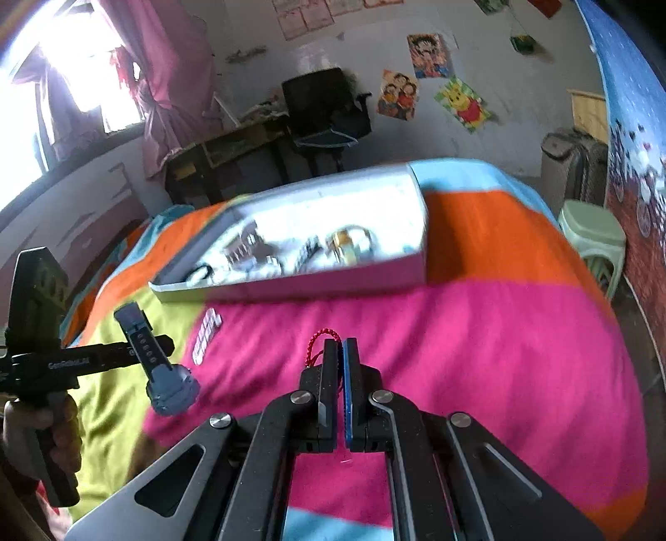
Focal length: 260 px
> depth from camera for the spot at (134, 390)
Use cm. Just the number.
20.0
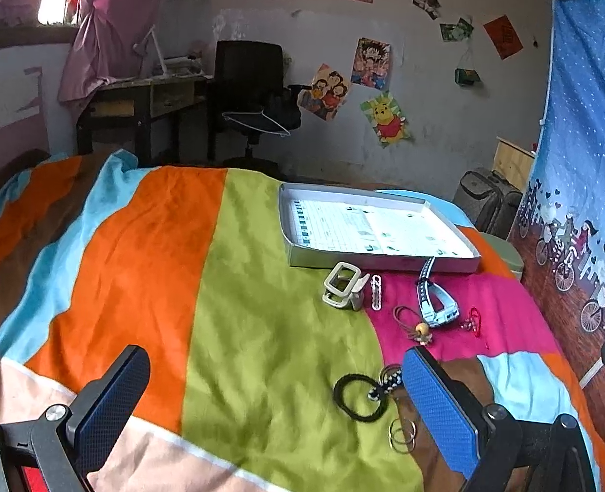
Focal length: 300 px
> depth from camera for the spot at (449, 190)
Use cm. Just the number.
235.9
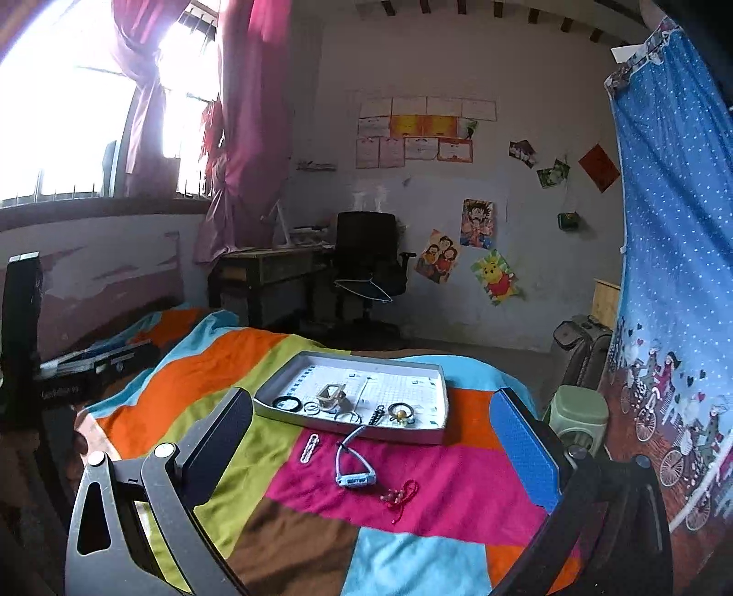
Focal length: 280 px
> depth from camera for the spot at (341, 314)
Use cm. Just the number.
246.5
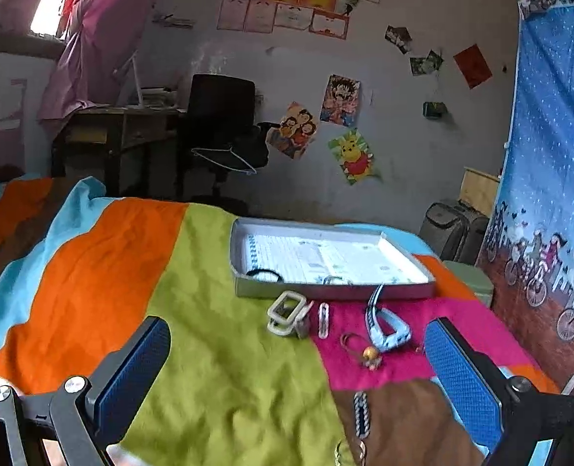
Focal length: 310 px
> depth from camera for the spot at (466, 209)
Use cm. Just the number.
140.5
